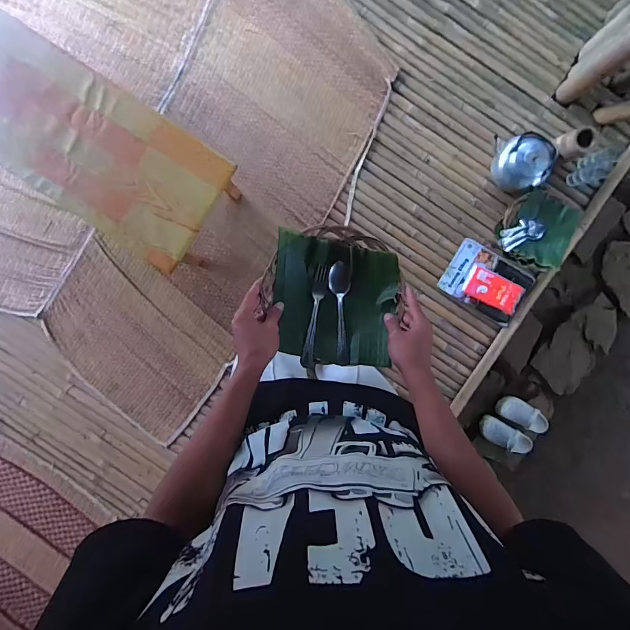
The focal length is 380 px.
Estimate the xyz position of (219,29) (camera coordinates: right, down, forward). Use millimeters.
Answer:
(-358, -1074, 1432)

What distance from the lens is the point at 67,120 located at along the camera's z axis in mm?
1159

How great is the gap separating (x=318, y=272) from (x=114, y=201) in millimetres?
849

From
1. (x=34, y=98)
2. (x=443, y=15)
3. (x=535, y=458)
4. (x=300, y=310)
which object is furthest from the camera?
(x=535, y=458)

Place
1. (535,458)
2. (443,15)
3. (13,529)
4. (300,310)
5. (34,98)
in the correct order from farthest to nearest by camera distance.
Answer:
(535,458), (13,529), (443,15), (34,98), (300,310)

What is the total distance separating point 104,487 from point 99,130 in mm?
1347

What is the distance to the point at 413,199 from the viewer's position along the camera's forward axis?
1.47 m

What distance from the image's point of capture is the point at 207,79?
144.7 centimetres

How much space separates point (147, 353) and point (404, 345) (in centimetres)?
124.9

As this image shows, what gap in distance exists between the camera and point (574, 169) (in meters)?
1.42

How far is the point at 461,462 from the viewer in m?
0.51

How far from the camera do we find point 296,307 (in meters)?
0.67

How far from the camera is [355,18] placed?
141.7cm

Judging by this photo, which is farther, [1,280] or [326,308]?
[1,280]

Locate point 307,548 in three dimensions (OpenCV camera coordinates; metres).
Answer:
(-0.005, 0.161, 0.262)

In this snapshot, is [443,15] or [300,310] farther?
[443,15]

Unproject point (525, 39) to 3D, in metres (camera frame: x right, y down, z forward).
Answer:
(0.786, -1.028, 1.426)

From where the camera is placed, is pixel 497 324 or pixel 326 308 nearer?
pixel 326 308

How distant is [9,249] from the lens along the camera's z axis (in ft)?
5.09

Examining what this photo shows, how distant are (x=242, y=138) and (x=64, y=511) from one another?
5.534 feet

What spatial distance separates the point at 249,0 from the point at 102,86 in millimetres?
668

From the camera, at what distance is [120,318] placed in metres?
1.54

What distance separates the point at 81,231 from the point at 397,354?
1.44 m
